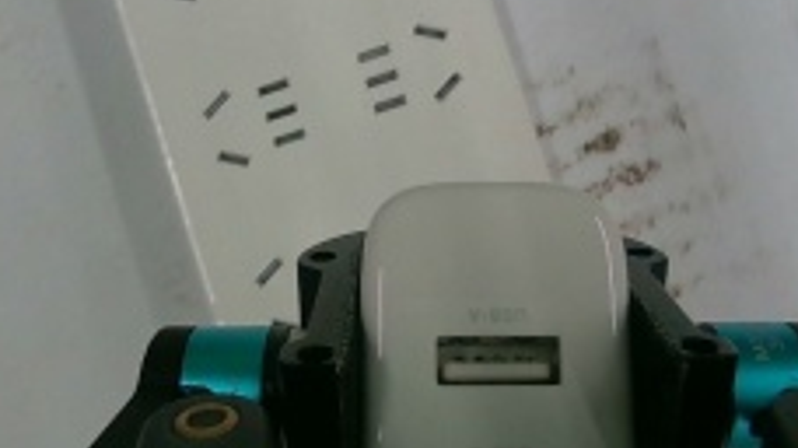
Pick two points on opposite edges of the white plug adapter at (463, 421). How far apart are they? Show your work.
Actual size: about 2.9 cm
Endpoints: (365, 421), (628, 421)
Size in pixels = 628 - 365 = 263 px
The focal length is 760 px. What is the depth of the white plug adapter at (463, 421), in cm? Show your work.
Depth = focal length * actual size / size in pixels = 760 * 2.9 / 263 = 8.4 cm
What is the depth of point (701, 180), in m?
0.20
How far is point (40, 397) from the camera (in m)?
0.21
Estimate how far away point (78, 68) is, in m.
0.21
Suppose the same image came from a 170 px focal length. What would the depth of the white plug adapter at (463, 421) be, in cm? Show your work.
Depth = focal length * actual size / size in pixels = 170 * 2.9 / 263 = 1.9 cm
